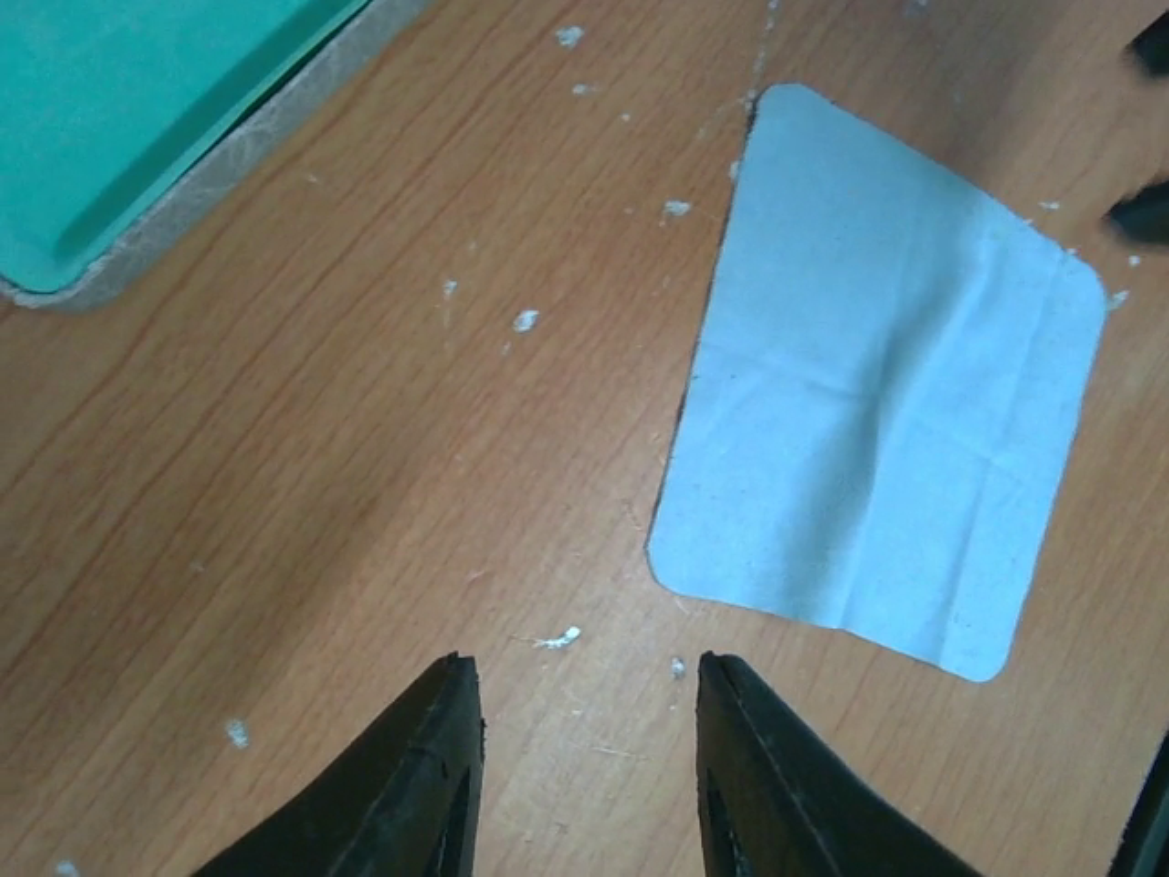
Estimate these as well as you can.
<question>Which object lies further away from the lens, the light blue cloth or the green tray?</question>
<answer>the light blue cloth</answer>
